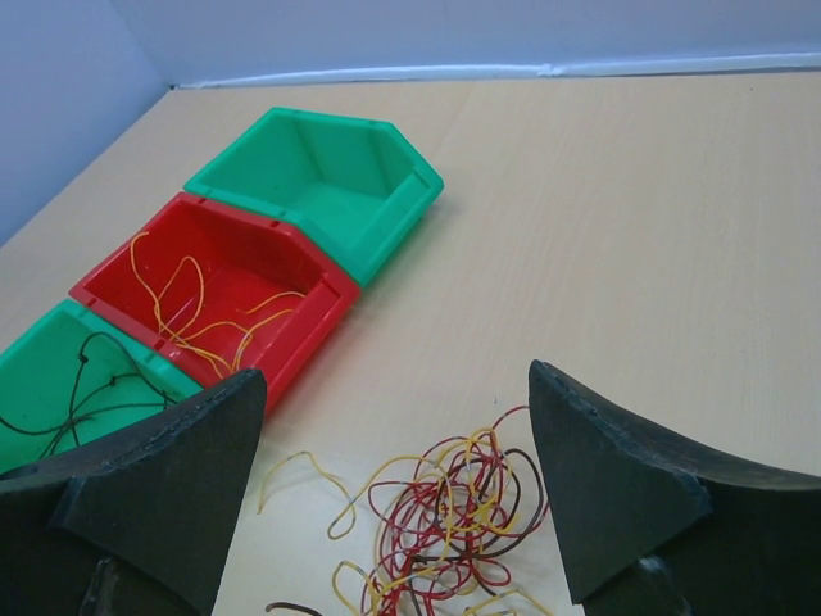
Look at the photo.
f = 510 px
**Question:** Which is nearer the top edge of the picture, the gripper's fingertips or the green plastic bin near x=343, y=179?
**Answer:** the green plastic bin near x=343, y=179

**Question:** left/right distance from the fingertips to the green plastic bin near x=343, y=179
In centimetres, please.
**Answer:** left by 5.9 cm

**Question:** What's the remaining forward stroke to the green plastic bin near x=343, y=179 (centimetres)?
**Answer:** 32.1 cm

